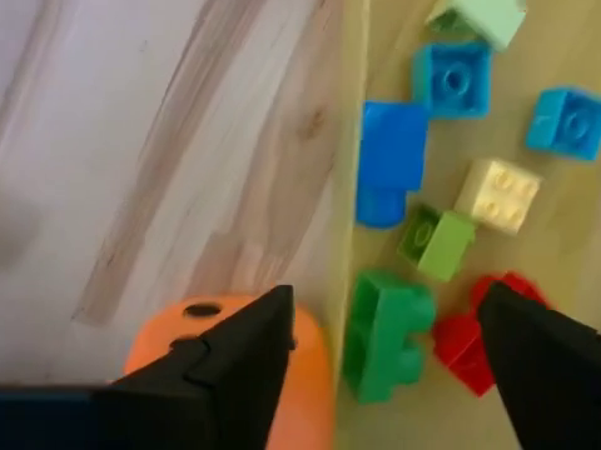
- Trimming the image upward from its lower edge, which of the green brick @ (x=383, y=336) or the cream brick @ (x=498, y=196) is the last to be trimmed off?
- the cream brick
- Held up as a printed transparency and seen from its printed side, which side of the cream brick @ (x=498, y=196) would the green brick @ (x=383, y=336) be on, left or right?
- left
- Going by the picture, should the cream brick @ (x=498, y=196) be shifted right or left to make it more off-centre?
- right
